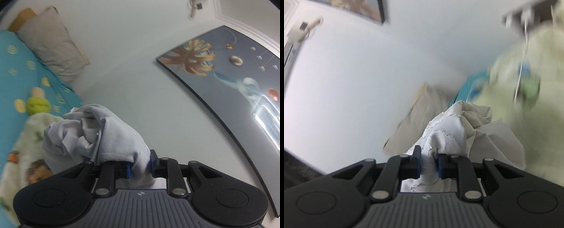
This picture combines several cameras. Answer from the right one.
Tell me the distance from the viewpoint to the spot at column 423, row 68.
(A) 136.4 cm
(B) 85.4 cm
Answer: (A) 136.4 cm
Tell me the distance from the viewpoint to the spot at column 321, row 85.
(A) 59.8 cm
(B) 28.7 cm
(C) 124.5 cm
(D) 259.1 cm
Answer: (C) 124.5 cm
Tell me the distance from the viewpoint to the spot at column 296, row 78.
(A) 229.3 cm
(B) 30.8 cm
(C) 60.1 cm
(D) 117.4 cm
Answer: (D) 117.4 cm
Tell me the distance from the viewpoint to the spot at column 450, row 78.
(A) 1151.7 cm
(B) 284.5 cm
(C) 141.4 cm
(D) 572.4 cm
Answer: (C) 141.4 cm
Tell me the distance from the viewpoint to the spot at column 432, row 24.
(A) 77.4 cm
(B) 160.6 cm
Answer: (A) 77.4 cm
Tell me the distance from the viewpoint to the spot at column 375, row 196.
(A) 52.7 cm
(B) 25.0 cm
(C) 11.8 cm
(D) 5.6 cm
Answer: (D) 5.6 cm
